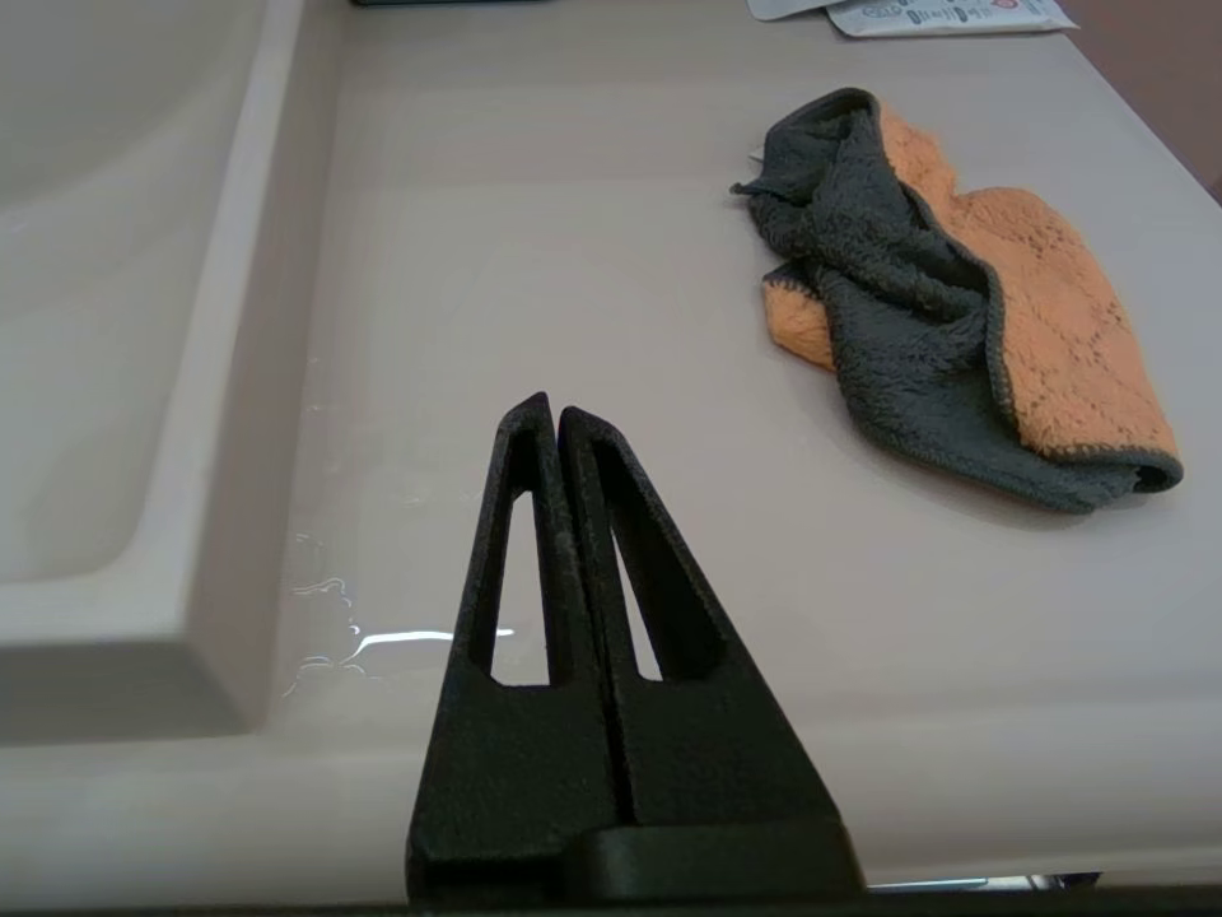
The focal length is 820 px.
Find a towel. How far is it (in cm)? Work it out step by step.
Pixel: (938, 291)
Edge pixels: (737, 185), (1176, 455)
Size in the image = sqrt((1176 - 737)**2 + (455 - 185)**2) = 515 px
Physical size ~ 17.4 cm
Distance from the camera = focal length * physical size / size in the image = 820 * 17.4 / 515 = 27.7 cm
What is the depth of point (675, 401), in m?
0.281
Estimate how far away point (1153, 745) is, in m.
0.221
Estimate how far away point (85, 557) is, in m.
0.272
